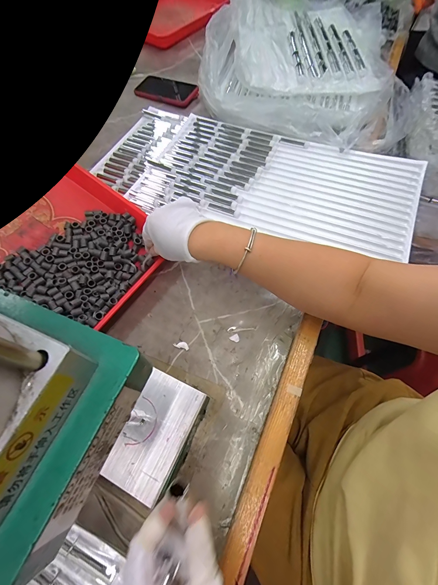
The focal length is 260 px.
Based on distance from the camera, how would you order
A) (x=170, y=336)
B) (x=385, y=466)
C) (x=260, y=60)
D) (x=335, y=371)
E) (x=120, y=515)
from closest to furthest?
(x=385, y=466) < (x=120, y=515) < (x=170, y=336) < (x=335, y=371) < (x=260, y=60)

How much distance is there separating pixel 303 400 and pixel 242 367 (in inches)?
5.55

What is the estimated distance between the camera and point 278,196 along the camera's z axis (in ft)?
1.625

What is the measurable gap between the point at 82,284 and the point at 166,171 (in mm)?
280

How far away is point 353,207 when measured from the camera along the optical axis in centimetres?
46.8

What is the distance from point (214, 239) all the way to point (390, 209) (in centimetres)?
34.4

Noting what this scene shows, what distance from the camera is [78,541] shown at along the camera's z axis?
256 millimetres

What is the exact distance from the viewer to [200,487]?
0.310 metres

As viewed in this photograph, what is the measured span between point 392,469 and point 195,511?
0.564 feet

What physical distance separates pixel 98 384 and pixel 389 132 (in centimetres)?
67.5

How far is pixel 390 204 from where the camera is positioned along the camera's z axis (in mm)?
464

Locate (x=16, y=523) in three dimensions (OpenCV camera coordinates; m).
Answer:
(-0.078, 0.088, 0.102)

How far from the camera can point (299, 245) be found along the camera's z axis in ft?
1.054

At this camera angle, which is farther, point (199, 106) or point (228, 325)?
point (199, 106)

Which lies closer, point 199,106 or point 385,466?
point 385,466

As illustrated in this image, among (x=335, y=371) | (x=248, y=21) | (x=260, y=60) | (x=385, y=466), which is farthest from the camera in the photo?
(x=248, y=21)

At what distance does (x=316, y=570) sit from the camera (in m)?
0.302

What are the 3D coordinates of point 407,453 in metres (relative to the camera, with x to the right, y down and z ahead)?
(0.156, 0.133, 0.219)

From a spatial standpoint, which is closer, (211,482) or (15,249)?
(211,482)

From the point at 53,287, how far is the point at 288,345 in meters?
0.362

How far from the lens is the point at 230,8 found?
0.680 m

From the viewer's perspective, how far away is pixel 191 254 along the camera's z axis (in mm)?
336

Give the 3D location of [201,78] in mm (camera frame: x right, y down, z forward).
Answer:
(-42, -522, 645)
